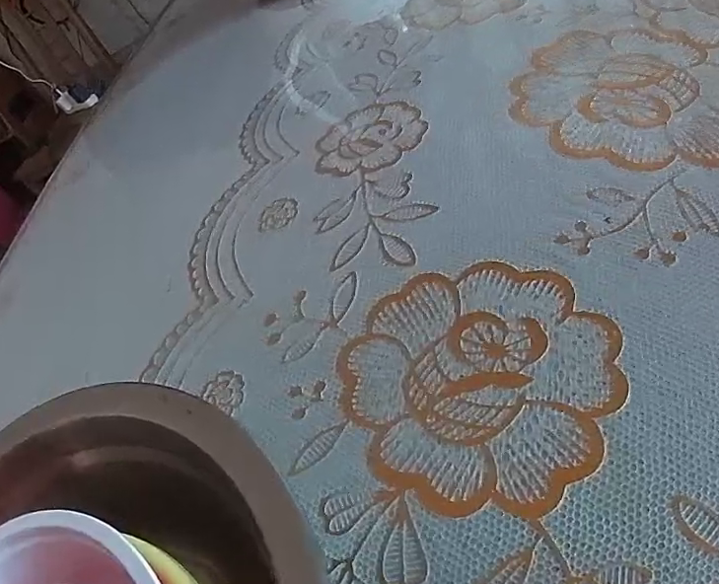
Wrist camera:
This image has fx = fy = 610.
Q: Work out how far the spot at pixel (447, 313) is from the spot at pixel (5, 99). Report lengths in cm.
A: approx 238.5 cm
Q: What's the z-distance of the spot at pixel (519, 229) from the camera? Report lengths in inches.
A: Roughly 8.1 in from the viewpoint.
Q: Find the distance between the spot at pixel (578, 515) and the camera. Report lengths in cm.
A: 13.9 cm or so.
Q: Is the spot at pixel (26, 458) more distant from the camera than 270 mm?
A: No.
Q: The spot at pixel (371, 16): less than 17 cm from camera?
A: No.
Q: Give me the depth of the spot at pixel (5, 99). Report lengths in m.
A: 2.000 m.
